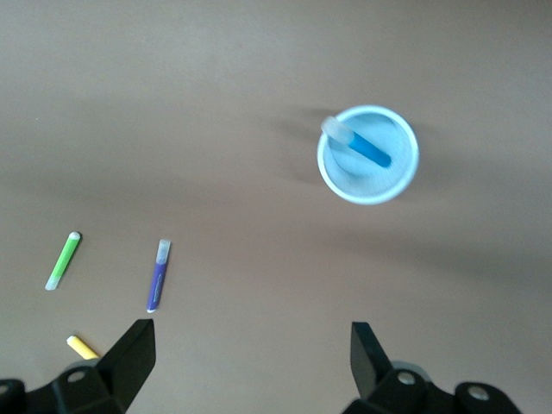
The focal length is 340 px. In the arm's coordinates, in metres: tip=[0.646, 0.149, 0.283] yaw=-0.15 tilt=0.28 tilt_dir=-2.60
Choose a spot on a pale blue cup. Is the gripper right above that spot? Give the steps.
Pale blue cup: at (398, 177)
Going straight down, the gripper lands at: (314, 193)
Gap right in the picture ≈ 0.090 m
Gap up in the picture ≈ 0.039 m
Picture right, in the arm's axes = (cos(yaw), sin(yaw)) = (cos(-0.15), sin(-0.15)) = (0.989, -0.149)
Picture up, in the arm's axes = (-sin(yaw), cos(yaw)) = (0.149, 0.989)
Move = gap right * picture right + gap up * picture up = 0.090 * (0.989, -0.149) + 0.039 * (0.149, 0.989) = (0.095, 0.025) m
Target = tip + move = (0.646, 0.149) + (0.095, 0.025) = (0.741, 0.174) m
Length of the move = sqrt(0.095^2 + 0.025^2) = 0.098 m
Lined up (within 0.02 m)? 0.098 >= 0.02, so no
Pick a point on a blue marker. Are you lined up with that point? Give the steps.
Blue marker: at (366, 149)
Going straight down, the gripper lands at: (314, 193)
Gap right in the picture ≈ 0.058 m
Gap up in the picture ≈ 0.065 m
Picture right, in the arm's axes = (cos(yaw), sin(yaw)) = (cos(-0.15), sin(-0.15)) = (0.989, -0.149)
Picture up, in the arm's axes = (-sin(yaw), cos(yaw)) = (0.149, 0.989)
Move = gap right * picture right + gap up * picture up = 0.058 * (0.989, -0.149) + 0.065 * (0.149, 0.989) = (0.067, 0.056) m
Target = tip + move = (0.646, 0.149) + (0.067, 0.056) = (0.713, 0.205) m
Length of the move = sqrt(0.067^2 + 0.056^2) = 0.087 m
Lined up (within 0.02 m)? 0.087 >= 0.02, so no
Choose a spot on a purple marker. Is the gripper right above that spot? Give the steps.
Purple marker: at (157, 275)
Going straight down, the gripper lands at: (314, 193)
Gap right in the picture ≈ -0.236 m
Gap up in the picture ≈ -0.140 m
Picture right, in the arm's axes = (cos(yaw), sin(yaw)) = (cos(-0.15), sin(-0.15)) = (0.989, -0.149)
Picture up, in the arm's axes = (-sin(yaw), cos(yaw)) = (0.149, 0.989)
Move = gap right * picture right + gap up * picture up = -0.236 * (0.989, -0.149) + (-0.140) * (0.149, 0.989) = (-0.254, -0.103) m
Target = tip + move = (0.646, 0.149) + (-0.254, -0.103) = (0.392, 0.046) m
Length of the move = sqrt((-0.254)^2 + (-0.103)^2) = 0.274 m
Lined up (within 0.02 m)? 0.274 >= 0.02, so no
